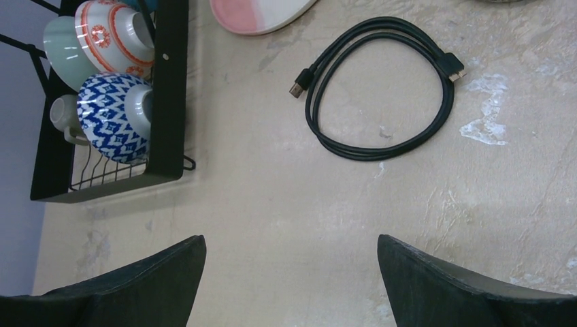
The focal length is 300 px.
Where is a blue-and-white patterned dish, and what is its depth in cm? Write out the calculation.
Location: (115, 95)
Edges: (111, 158), (116, 73)
Apparent size = √((116 - 111)² + (158 - 73)²) = 85 px
Actual size ≈ 9.9 cm
Depth = focal length · actual size / apparent size = 300 · 9.9 / 85 = 34.9 cm
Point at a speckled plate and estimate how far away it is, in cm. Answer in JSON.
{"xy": [251, 17], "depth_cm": 37.3}
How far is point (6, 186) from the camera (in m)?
0.558
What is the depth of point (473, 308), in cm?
6.8
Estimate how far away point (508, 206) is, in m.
0.216
